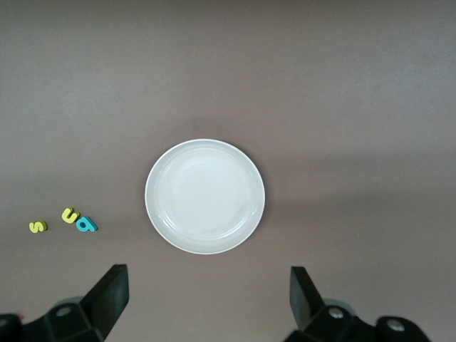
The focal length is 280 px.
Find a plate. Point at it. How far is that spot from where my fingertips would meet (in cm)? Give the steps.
Where the fingertips would meet: pixel (211, 272), depth ≈ 16.4 cm
Plate: pixel (204, 188), depth ≈ 47.6 cm
Ahead = object depth - fingertip depth = 47.6 - 16.4 = 31.2 cm
Right of the fingertips ≈ -3.2 cm
Down from the fingertips ≈ -3.2 cm
Distance = √(ahead² + right² + down²) = √(31.2² + (-3.2)² + (-3.2)²) = 31.5 cm
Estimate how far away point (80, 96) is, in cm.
45.3
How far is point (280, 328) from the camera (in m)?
0.527
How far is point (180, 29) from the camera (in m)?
0.434
